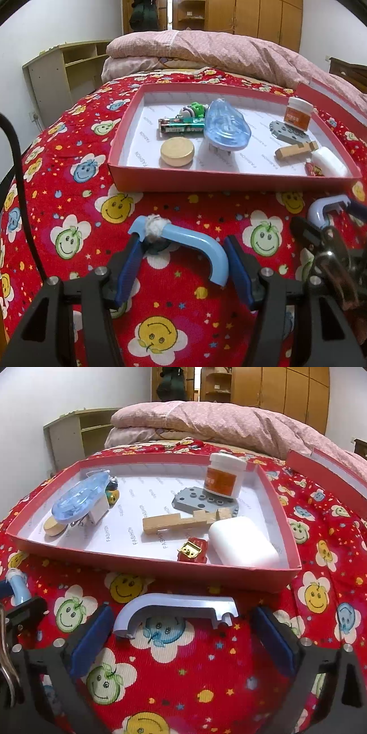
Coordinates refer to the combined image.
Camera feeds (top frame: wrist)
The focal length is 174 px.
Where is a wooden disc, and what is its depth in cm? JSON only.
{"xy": [177, 153], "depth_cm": 14.9}
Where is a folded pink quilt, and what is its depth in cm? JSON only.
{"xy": [218, 53], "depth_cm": 52.7}
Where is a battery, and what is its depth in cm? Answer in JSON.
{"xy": [181, 128], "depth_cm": 17.5}
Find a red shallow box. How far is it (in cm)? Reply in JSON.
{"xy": [218, 184], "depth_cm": 12.7}
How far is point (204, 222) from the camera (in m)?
0.130
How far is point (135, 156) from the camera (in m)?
0.164
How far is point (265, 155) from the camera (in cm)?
17.1
